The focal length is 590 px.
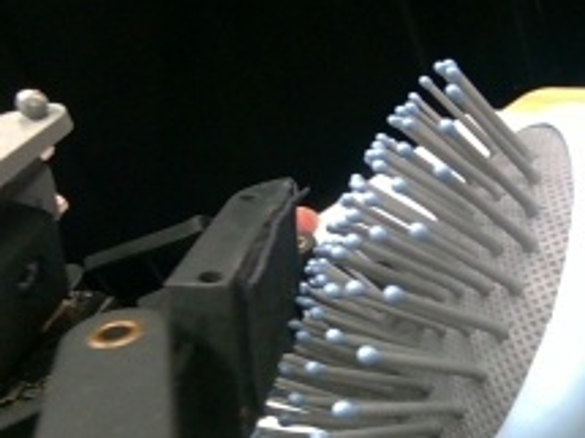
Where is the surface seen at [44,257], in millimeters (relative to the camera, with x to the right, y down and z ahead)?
(-58, 9, 156)

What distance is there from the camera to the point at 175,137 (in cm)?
117.9

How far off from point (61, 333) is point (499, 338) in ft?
0.371

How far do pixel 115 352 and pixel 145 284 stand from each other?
99mm

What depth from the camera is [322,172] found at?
1.361 m

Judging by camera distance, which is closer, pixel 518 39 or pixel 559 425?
pixel 559 425

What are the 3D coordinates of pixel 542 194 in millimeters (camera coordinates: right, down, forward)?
(37, -4, 83)

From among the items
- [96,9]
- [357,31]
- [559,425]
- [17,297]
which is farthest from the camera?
[357,31]

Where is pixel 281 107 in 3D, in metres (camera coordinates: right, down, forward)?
(-0.018, -0.237, 1.274)

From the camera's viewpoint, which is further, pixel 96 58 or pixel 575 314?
pixel 96 58

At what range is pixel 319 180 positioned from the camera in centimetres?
136.0

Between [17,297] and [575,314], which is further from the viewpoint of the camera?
[17,297]

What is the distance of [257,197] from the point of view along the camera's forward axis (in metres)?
0.100

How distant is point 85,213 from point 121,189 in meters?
0.073

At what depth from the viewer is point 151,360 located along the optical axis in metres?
0.069

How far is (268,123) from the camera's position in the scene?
126.6cm

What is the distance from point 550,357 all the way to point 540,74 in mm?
1535

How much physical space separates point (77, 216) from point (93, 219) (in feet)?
0.089

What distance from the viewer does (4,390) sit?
14.7 centimetres

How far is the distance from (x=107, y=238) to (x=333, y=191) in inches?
19.41

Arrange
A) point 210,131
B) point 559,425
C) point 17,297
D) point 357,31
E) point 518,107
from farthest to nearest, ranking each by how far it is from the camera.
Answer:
point 357,31 > point 210,131 > point 518,107 > point 17,297 > point 559,425

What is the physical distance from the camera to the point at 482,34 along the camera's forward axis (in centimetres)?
147.1

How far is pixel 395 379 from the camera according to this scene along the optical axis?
85 millimetres
